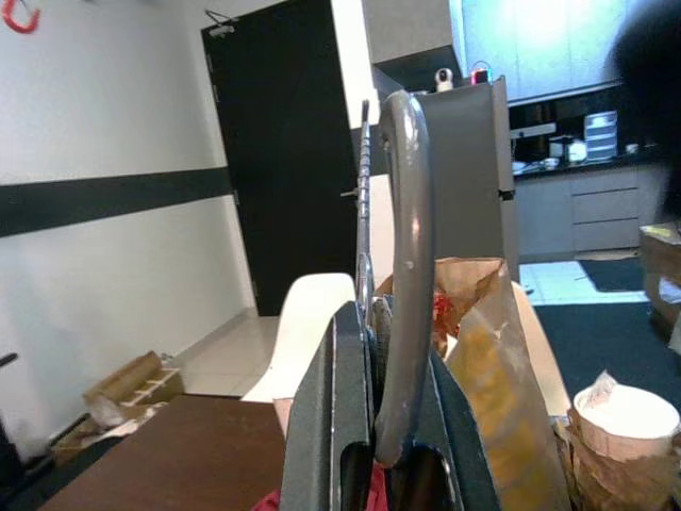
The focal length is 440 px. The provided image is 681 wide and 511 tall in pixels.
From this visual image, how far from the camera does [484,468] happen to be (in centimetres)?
6.6

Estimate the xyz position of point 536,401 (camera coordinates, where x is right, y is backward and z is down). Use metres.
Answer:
(0.184, -0.412, 0.139)

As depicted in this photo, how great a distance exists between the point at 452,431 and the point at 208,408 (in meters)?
0.86

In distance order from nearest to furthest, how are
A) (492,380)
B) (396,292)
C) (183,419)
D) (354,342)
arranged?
(396,292), (354,342), (492,380), (183,419)

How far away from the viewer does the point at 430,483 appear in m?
0.07

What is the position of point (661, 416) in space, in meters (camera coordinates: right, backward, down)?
(0.306, -0.416, 0.155)

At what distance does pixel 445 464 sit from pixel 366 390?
0.02m

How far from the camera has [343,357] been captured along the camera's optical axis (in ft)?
0.28

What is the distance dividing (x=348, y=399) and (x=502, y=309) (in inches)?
15.03

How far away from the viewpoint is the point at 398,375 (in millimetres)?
65

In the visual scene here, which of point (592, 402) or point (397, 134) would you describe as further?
point (592, 402)

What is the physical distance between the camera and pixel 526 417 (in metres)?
0.39

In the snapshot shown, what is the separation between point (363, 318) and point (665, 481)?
18.31 inches

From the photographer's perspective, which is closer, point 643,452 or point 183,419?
point 643,452

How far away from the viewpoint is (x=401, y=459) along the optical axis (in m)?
0.07

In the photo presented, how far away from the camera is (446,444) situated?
6.8 centimetres

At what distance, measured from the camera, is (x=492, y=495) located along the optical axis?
0.06m
